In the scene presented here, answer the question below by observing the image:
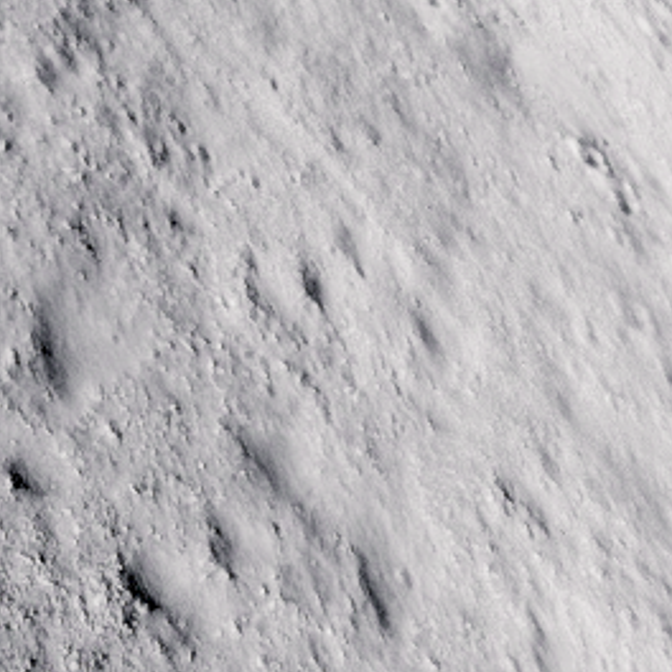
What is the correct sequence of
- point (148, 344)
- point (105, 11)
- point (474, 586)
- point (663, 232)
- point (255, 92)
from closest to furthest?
point (148, 344) < point (474, 586) < point (105, 11) < point (255, 92) < point (663, 232)

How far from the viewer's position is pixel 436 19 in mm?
17415

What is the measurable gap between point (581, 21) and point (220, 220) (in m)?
15.6

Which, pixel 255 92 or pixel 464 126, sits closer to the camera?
pixel 255 92

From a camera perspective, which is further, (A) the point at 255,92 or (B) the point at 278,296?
(A) the point at 255,92

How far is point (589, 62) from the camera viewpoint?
2091cm

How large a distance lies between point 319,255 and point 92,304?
3.91 metres

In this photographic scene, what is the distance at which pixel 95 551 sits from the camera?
21.0 ft

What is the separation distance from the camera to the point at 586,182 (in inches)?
677

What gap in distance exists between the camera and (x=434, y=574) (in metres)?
9.25

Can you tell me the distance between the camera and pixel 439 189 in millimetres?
13955

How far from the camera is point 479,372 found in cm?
1196

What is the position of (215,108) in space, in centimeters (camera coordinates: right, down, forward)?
(-173, -310, 1126)

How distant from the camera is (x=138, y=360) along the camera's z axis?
7872 mm

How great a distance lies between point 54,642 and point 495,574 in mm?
5785

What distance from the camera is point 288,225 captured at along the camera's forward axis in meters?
10.9

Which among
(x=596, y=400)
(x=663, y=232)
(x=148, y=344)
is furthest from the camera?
(x=663, y=232)

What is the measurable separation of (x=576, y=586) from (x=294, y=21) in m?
9.79

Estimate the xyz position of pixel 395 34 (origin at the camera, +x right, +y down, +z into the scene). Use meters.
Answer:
(0.96, -5.58, 16.02)

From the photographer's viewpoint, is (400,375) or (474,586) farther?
(400,375)

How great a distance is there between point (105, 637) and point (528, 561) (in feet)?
19.9

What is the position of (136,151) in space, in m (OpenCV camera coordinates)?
(-2.44, -2.20, 9.67)

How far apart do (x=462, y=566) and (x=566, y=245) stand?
24.8 ft
